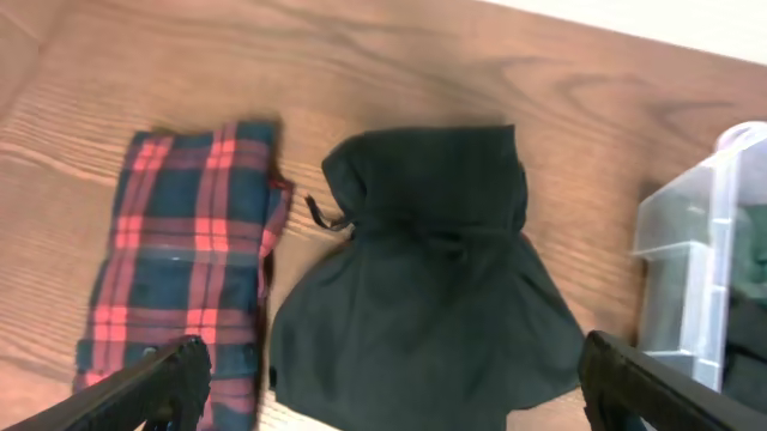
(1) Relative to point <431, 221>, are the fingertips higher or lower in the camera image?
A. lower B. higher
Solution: A.
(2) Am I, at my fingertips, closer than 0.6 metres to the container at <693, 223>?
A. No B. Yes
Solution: B.
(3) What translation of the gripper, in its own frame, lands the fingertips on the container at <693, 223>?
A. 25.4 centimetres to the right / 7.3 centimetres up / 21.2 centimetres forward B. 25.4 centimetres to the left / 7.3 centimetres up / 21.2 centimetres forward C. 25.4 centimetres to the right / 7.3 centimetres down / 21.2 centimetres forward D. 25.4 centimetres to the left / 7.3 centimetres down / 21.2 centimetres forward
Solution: C.
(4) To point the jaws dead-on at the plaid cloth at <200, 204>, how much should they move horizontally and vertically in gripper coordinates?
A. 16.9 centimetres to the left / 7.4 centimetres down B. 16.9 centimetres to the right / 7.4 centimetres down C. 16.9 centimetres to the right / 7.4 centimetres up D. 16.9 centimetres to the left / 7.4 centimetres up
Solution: A.
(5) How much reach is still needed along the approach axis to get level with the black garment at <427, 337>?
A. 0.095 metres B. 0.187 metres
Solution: B.
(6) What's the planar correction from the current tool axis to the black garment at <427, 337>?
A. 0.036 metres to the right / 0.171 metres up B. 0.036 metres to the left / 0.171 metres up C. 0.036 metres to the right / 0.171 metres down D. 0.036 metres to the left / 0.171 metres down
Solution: C.
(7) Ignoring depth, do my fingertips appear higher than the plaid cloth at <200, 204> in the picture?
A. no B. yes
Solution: A.
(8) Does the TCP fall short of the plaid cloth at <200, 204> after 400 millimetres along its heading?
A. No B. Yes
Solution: A.
